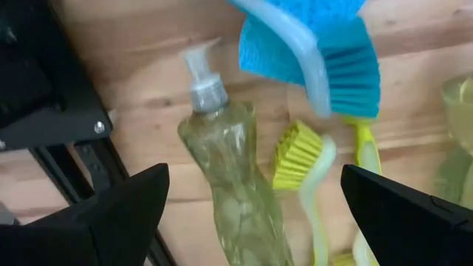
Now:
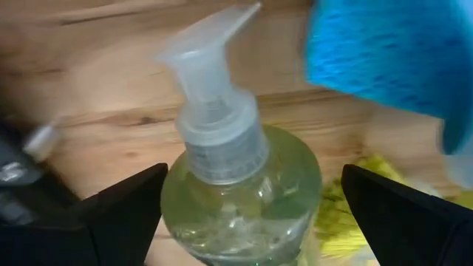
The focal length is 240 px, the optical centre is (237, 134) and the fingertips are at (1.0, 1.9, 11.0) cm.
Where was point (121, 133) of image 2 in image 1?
[153, 112]
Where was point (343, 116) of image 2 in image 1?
[272, 95]
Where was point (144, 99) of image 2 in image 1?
[169, 89]
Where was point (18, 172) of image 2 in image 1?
[102, 128]
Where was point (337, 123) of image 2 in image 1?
[270, 100]
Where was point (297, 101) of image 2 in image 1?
[244, 87]
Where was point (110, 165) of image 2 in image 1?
[143, 136]
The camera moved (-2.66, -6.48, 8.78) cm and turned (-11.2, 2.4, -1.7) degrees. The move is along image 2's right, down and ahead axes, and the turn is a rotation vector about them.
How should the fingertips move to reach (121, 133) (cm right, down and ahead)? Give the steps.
Match in image 1: (153, 112)
Lens distortion: small
With the camera's turn undone = (153, 112) rotated by (11.2, -2.4, 1.7) degrees = (139, 60)
Disparity in y = 60 - 133 = -73 px
Pixels from centre = 60 - 134 = -74 px
Depth = (focal length * move down - pixels from centre * move ahead) / disparity = (240 * (-6.48) - (-74) * 8.78) / (-73) = (-1555.2 - (-649.72)) / (-73) = -905.48 / (-73) = 12.4 cm
Right of the camera = (x - centre x) * depth / focal length = (121 - 237) * 12.4 / 240 = -6.0 cm
Down from the camera = (y - centre y) * depth / focal length = (133 - 134) * 12.4 / 240 = -0.1 cm
Offset = (right, down, depth) - fingertips = (-6.0, -0.1, 12.4) - (1.0, 1.9, 11.0) = (-7.0, -2.0, 1.4) cm
Would closing now pinch that exact spot? no
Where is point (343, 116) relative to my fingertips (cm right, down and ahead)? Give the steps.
Match in image 1: (272, 95)
Lens distortion: small
With the camera's turn undone = (272, 95) rotated by (11.2, -2.4, 1.7) degrees = (265, 46)
Disparity in x = 265 - 343 = -78 px
Pixels from centre = 265 - 237 = 28 px
Depth = (focal length * move right - pixels from centre * move ahead) / disparity = (240 * (-2.66) - 28 * 8.78) / (-78) = (-638.4 - 245.84) / (-78) = -884.24 / (-78) = 11.3 cm
Right of the camera = (x - centre x) * depth / focal length = (343 - 237) * 11.3 / 240 = 5.0 cm
Down from the camera = (y - centre y) * depth / focal length = (116 - 134) * 11.3 / 240 = -0.8 cm
Offset = (right, down, depth) - fingertips = (5.0, -0.8, 11.3) - (1.0, 1.9, 11.0) = (4.0, -2.7, 0.3) cm
Would closing now pinch that exact spot? no
